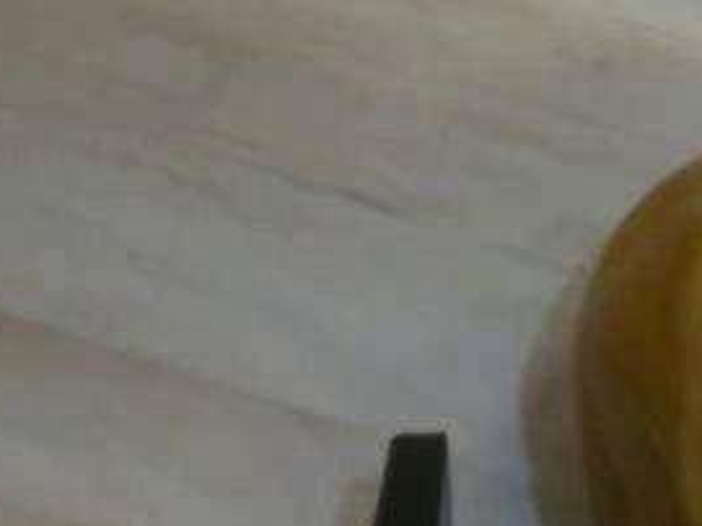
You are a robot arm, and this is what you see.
closest between the spot at pixel (641, 488) and the spot at pixel (439, 361)	the spot at pixel (641, 488)
3D distance between the spot at pixel (641, 488) and the spot at pixel (439, 361)	5.1 cm
measured depth of the spot at pixel (167, 498)	22.1 cm
